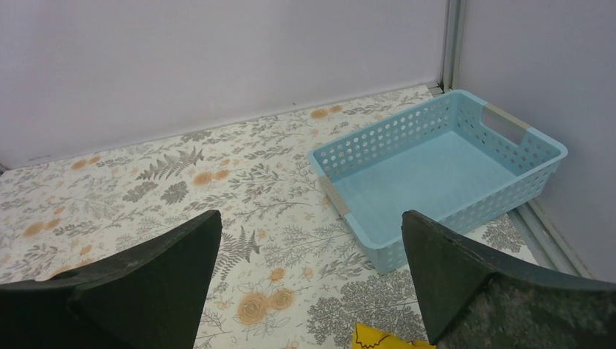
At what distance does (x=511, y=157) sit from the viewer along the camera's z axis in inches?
18.88

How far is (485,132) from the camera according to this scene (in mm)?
513

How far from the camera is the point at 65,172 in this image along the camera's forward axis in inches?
30.79

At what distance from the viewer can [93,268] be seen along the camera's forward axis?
81 millimetres

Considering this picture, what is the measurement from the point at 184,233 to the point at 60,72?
2.656 feet

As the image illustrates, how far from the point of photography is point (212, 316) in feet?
1.411

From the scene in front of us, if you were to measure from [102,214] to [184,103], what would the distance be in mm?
302

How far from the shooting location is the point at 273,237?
50.5 cm

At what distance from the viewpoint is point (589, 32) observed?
350 mm

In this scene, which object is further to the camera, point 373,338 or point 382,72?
point 382,72

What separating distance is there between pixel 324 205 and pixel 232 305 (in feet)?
0.678

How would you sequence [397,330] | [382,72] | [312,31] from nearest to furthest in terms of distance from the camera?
[397,330]
[312,31]
[382,72]

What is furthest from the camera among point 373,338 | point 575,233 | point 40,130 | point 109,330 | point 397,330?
point 40,130

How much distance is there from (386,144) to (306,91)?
0.936ft

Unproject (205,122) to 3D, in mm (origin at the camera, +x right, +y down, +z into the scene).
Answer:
(-256, -128, 800)

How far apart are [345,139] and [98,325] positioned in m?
0.466

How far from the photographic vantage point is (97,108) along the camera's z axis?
76.2 cm

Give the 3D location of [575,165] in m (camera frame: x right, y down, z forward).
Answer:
(0.342, -0.011, 0.399)

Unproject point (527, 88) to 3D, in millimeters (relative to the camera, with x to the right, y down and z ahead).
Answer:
(328, -129, 471)

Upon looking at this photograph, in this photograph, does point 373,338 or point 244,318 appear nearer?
point 373,338

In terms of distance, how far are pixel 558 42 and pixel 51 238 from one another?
88.8 cm

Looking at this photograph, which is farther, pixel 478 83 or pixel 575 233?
pixel 478 83

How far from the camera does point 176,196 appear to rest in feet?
2.060
